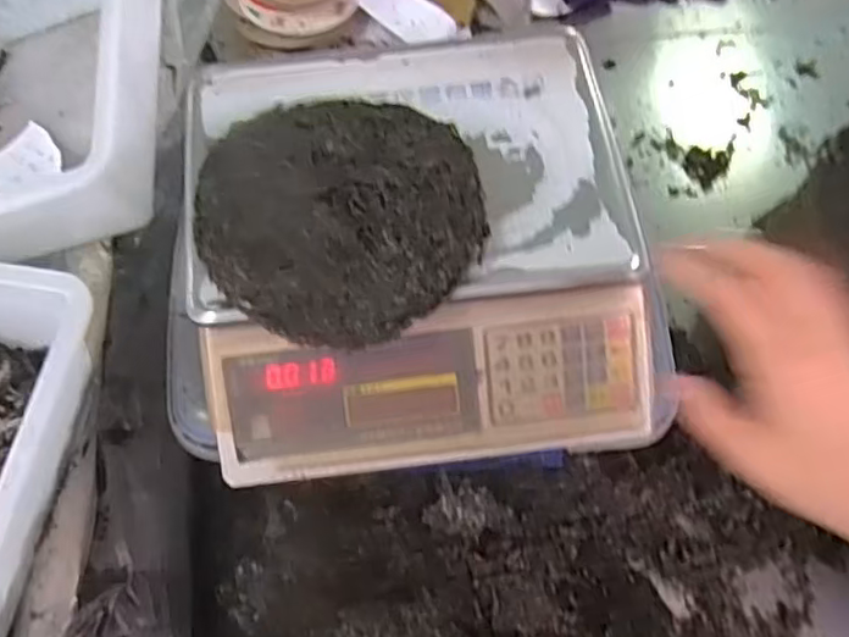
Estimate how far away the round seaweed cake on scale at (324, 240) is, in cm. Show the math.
Edges: (192, 229), (490, 229)
Actual size ≈ 20.7 cm
Apparent size = 490 − 192 = 298 px
Focal length ≈ 750 px
Depth = focal length × actual size ÷ apparent size = 750 × 20.7 ÷ 298 = 52.1 cm
